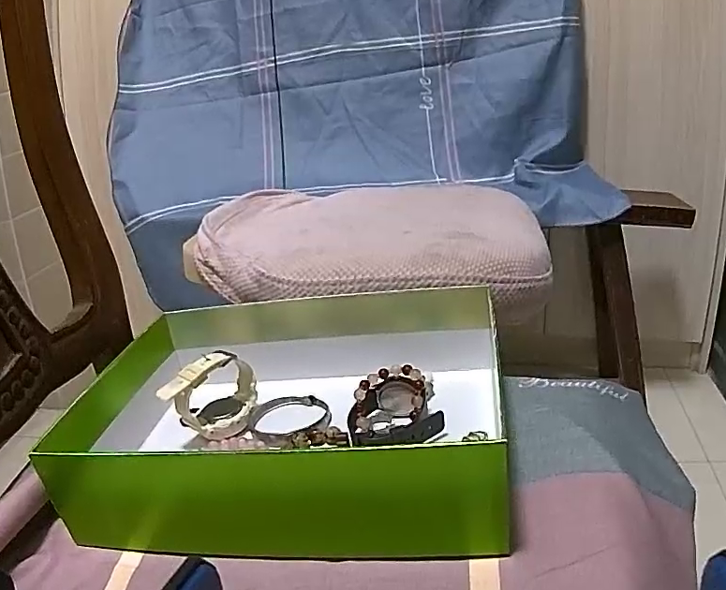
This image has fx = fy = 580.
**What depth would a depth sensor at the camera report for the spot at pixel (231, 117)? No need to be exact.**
Approx. 1.10m

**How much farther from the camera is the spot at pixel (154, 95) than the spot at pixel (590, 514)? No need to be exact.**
Approx. 0.81m

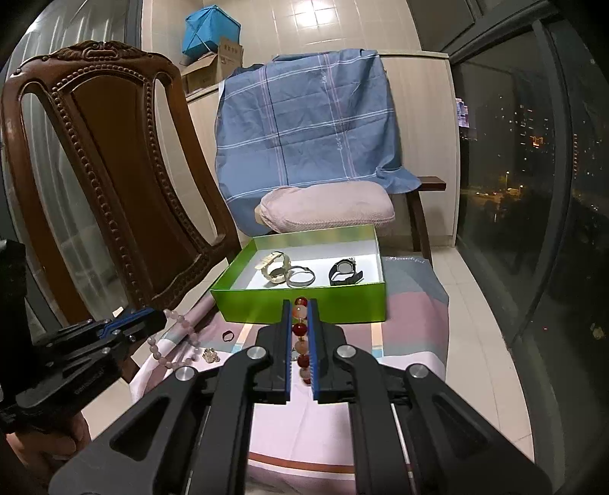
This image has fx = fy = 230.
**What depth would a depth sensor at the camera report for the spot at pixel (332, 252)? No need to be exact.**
Approx. 0.50m

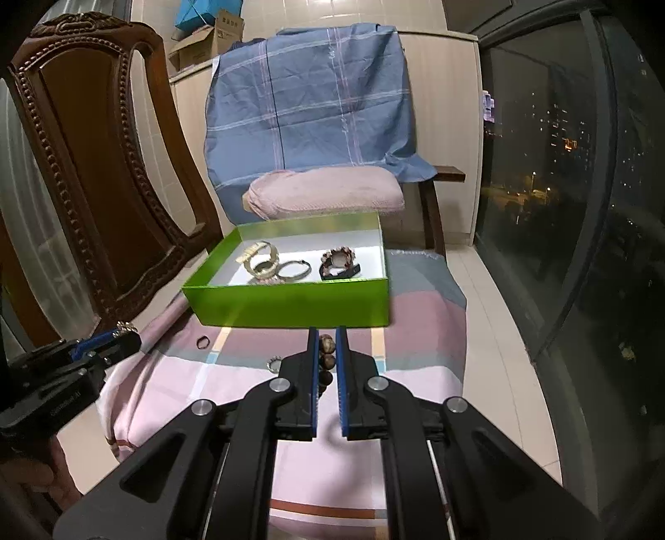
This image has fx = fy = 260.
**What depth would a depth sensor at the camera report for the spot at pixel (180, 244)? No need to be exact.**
Approx. 0.38m

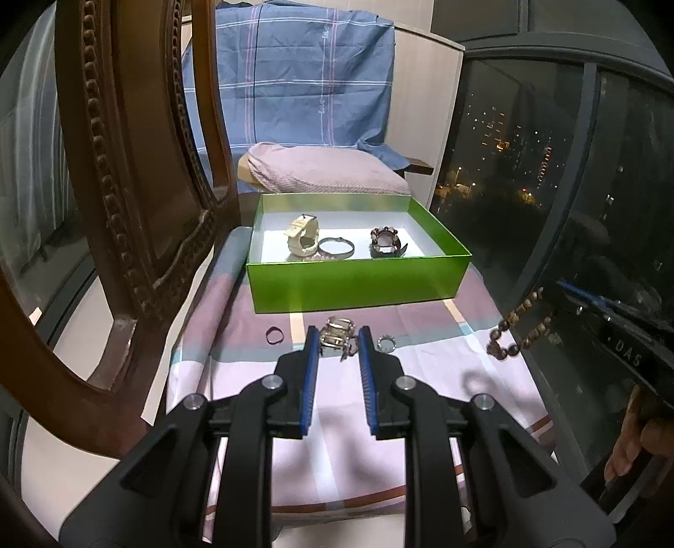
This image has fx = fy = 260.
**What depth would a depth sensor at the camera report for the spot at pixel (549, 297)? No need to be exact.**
Approx. 0.14m

